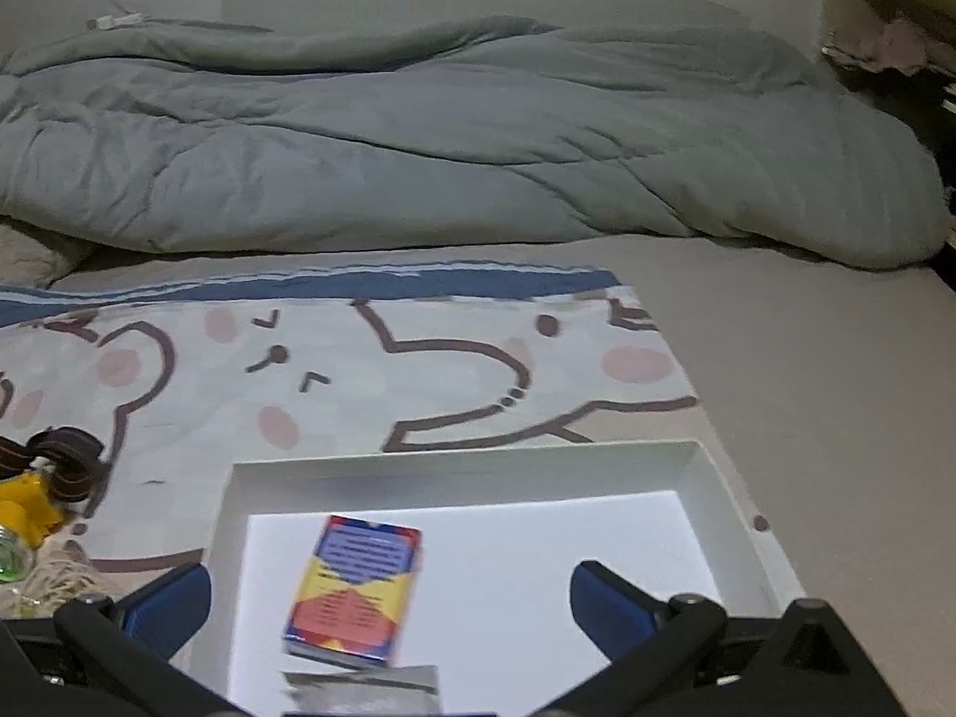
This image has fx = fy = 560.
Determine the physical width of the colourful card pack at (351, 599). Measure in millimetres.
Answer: 61 millimetres
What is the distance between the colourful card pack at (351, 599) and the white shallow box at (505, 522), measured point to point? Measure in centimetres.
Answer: 11.8 centimetres
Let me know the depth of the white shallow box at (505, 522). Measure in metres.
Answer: 0.359 metres
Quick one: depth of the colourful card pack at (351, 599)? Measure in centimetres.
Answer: 29.9 centimetres
